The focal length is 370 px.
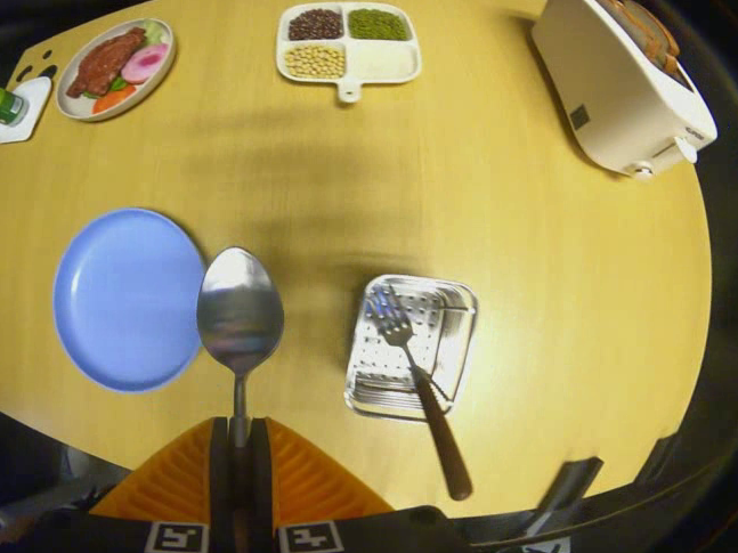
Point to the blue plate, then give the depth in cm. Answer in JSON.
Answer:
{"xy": [122, 300], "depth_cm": 31.7}

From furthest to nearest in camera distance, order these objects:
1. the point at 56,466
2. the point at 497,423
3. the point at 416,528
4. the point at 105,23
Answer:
the point at 56,466 → the point at 105,23 → the point at 497,423 → the point at 416,528

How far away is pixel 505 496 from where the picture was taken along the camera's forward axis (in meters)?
0.287

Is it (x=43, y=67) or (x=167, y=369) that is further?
(x=43, y=67)

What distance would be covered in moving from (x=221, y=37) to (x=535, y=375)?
0.552 m

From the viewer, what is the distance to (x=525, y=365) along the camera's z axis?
0.301 m

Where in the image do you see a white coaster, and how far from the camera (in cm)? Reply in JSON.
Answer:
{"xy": [32, 108], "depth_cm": 34.9}

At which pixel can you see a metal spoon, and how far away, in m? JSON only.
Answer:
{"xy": [242, 311], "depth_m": 0.136}

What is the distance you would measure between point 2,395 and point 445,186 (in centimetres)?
65.2

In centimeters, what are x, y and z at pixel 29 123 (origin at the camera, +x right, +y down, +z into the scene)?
(-48.9, -28.7, 34.7)

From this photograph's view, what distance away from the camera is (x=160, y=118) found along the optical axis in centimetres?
34.9

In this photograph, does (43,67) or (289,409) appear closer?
(289,409)

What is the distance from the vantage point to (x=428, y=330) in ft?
0.963

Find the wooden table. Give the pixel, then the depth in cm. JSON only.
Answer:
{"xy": [532, 232], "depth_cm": 31.2}

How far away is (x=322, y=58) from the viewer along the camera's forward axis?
0.333 meters

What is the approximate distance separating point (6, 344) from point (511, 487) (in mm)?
654

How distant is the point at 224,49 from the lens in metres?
0.357

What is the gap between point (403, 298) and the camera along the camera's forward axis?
0.960ft

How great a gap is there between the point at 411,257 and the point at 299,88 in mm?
229

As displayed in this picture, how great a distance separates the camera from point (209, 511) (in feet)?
0.218

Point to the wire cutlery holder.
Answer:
(415, 346)

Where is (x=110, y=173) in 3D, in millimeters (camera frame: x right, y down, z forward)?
(-290, -143, 342)
